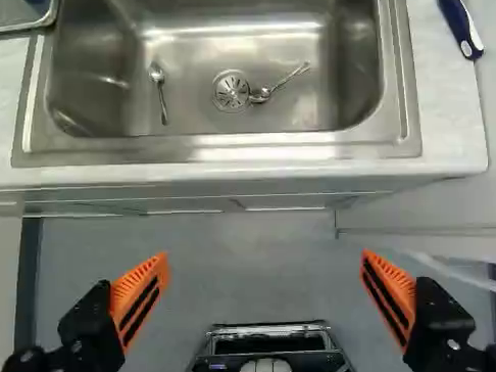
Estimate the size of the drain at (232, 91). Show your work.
Real size ≈ 8.8 cm
Edge pixels: (213, 91), (249, 91)
Size in the image = 249 - 213 = 36 px
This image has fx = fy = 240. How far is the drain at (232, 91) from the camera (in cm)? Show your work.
Distance = focal length × real size / size in the image = 240 × 8.8 / 36 = 58.7 cm
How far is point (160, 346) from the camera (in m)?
1.158
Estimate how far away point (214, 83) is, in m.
0.602
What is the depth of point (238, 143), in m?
0.363
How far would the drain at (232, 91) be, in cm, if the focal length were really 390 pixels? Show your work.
Distance = focal length × real size / size in the image = 390 × 8.8 / 36 = 95.3 cm
